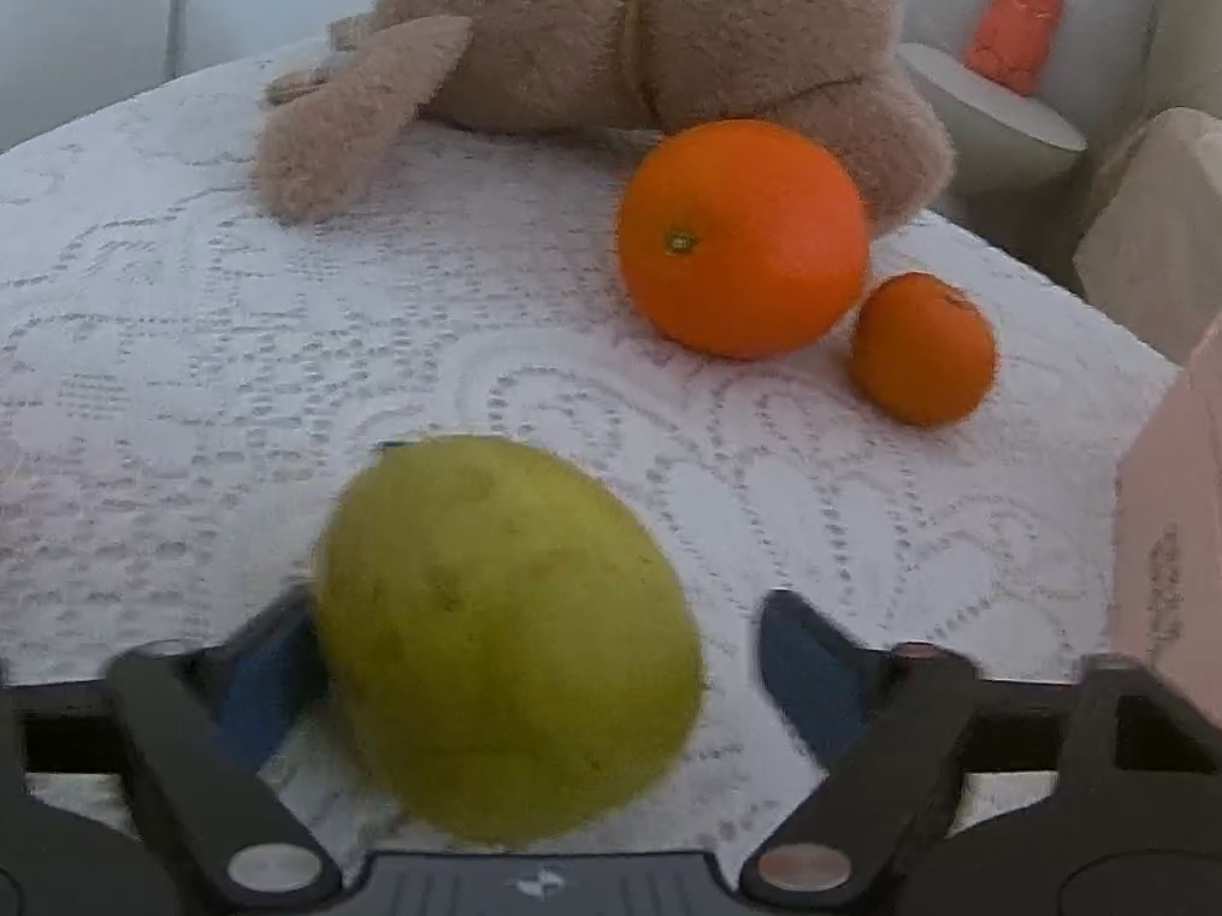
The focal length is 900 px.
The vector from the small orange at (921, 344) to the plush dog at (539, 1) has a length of 16 cm.
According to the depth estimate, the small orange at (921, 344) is 24 cm from the camera.
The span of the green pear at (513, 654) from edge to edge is 5 cm.
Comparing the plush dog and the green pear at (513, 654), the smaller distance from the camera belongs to the green pear.
